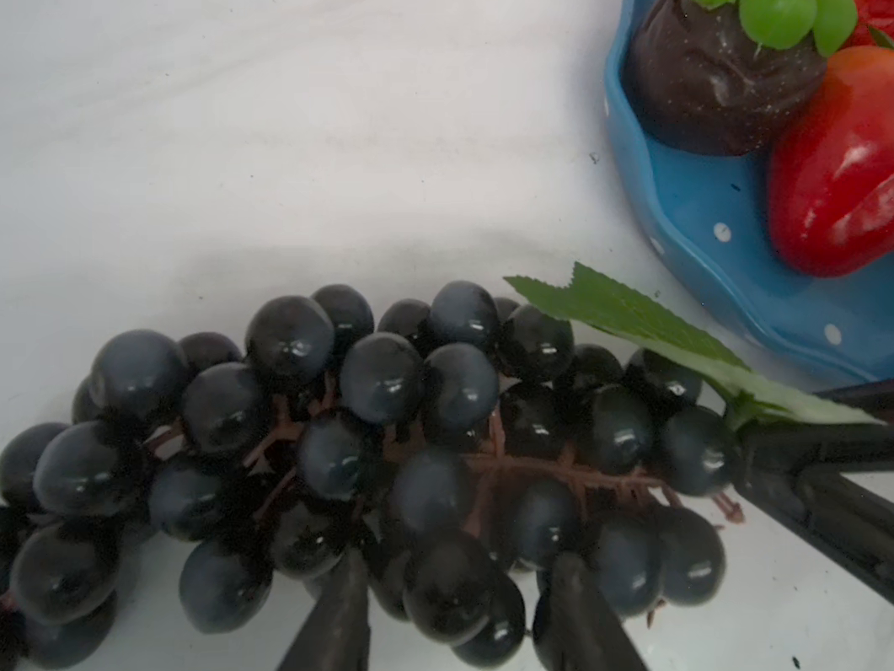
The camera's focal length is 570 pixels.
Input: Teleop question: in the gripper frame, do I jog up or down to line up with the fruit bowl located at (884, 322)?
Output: down
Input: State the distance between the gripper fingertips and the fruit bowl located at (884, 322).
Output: 0.195 meters
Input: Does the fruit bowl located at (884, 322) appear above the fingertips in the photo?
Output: yes
